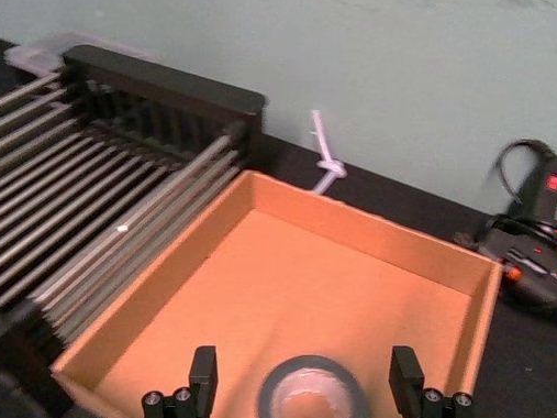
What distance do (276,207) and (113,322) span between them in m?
0.159

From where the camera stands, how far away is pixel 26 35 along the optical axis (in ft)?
2.064

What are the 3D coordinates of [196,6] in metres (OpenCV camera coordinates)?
(-0.080, -0.198, 0.433)

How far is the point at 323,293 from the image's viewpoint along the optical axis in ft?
1.024

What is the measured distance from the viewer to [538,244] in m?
0.294

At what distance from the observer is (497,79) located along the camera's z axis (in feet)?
1.049

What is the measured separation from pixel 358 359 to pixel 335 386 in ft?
0.125

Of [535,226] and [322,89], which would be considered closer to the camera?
[535,226]

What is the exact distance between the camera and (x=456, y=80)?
0.336 meters

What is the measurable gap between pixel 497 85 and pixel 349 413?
256 mm

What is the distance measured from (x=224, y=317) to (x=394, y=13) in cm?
26.0

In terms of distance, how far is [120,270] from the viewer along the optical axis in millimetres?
259

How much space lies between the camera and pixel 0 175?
1.285 ft

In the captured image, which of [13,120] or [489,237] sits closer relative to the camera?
[489,237]

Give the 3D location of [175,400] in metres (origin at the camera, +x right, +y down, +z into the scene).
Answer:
(-0.036, 0.068, 0.149)

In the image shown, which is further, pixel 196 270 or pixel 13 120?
pixel 13 120

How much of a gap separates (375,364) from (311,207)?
5.06 inches

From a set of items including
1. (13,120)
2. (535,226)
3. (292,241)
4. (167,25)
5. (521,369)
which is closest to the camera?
(521,369)

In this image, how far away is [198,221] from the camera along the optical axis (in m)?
0.310

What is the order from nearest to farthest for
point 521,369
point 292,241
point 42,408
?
point 42,408
point 521,369
point 292,241

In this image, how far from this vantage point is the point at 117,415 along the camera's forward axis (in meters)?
0.215

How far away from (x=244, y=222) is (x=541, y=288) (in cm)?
22.6

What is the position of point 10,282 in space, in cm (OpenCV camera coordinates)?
(-19.3, 5.3, 31.2)
